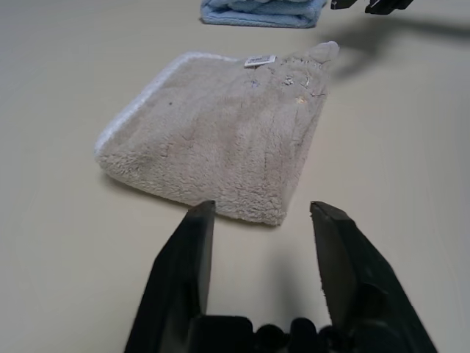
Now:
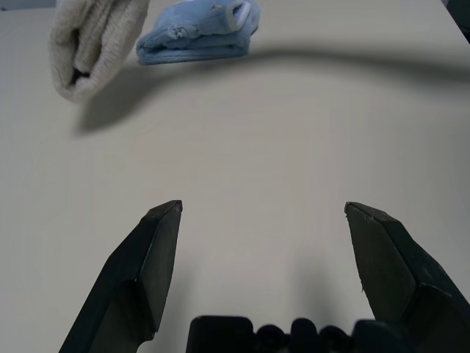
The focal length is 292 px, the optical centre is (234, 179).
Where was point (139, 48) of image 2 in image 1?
[204, 6]
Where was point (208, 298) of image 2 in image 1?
[264, 253]
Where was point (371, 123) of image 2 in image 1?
[447, 113]
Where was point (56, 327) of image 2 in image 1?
[113, 252]
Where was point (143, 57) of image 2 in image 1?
[206, 16]
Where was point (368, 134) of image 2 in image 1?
[443, 123]
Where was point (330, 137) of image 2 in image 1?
[400, 120]
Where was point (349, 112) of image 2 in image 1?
[423, 98]
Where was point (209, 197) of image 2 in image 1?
hidden
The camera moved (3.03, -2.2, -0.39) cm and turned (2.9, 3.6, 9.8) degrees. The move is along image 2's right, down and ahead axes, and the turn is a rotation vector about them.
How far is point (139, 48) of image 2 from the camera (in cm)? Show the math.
Match in image 1: (204, 6)
Lens distortion: small
With the camera's turn undone = (204, 6) rotated by (-2.9, -3.6, -9.8) degrees = (159, 32)
Parallax in x = 159 - 139 = 20 px
Pixels from centre = 159 - 234 = -75 px
Depth = (focal length · move right - pixels from centre · move ahead) / parallax = (292 · 3.03 - (-75) · (-0.39)) / 20 = (884.76 - 29.25) / 20 = 855.51 / 20 = 42.8 cm
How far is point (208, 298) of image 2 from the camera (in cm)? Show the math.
Match in image 1: (264, 253)
Lens distortion: small
With the camera's turn undone = (264, 253) rotated by (-2.9, -3.6, -9.8) degrees = (259, 264)
Parallax in x = 259 - 208 = 51 px
Pixels from centre = 259 - 234 = 25 px
Depth = (focal length · move right - pixels from centre · move ahead) / parallax = (292 · 3.03 - 25 · (-0.39)) / 51 = (884.76 - (-9.75)) / 51 = 894.51 / 51 = 17.5 cm
